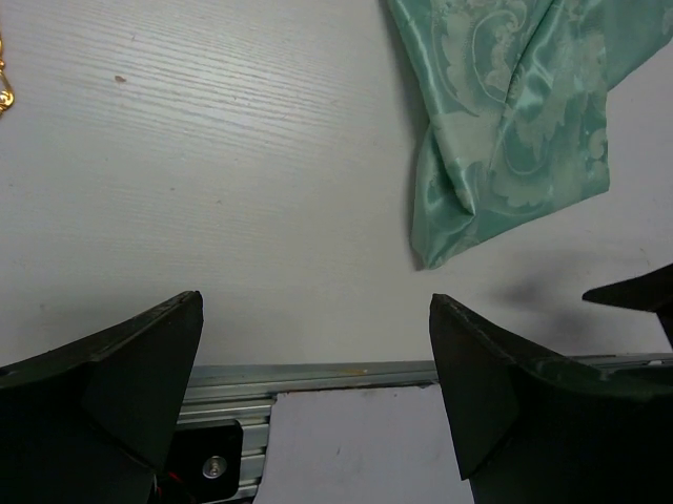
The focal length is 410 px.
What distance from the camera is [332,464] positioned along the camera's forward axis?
0.397 m

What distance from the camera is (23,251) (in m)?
0.272

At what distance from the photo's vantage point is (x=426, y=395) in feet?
1.400

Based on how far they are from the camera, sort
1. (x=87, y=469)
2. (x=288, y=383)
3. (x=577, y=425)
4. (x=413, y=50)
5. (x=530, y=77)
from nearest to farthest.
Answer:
(x=577, y=425) → (x=87, y=469) → (x=413, y=50) → (x=288, y=383) → (x=530, y=77)

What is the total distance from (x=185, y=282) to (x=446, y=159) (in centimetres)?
23.3

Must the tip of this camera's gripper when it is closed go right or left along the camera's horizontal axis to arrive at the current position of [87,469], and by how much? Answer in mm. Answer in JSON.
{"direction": "left", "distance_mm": 43}

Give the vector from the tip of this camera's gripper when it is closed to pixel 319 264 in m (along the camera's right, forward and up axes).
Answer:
(-0.003, 0.206, 0.010)

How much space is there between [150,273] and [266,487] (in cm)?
22.4

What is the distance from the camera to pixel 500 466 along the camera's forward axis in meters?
0.087

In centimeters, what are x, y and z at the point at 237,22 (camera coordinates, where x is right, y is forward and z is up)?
(-6.6, 29.6, 16.9)

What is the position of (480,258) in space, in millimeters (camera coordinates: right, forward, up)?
(156, 423, -3)

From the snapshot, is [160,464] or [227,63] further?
[227,63]

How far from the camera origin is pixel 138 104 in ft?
0.925

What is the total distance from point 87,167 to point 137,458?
23.8 cm

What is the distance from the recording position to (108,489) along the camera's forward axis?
0.090 metres

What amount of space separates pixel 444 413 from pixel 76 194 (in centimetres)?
39.7

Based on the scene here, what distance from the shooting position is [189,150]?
0.300 metres

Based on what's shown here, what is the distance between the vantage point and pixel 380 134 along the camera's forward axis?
354 mm

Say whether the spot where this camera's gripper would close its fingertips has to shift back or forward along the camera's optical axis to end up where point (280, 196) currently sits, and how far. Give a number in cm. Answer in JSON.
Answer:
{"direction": "forward", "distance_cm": 18.2}

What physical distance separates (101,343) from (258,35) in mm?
278

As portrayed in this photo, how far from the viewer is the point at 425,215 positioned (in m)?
0.361

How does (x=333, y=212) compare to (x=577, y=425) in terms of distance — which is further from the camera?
(x=333, y=212)

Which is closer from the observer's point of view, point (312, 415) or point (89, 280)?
point (89, 280)

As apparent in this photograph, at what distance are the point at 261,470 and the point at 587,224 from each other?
1.456ft

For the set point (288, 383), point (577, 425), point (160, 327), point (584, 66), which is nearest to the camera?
point (577, 425)

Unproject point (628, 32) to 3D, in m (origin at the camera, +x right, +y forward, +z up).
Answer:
(0.320, 0.436, 0.239)

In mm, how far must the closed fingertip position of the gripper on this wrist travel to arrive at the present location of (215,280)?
194
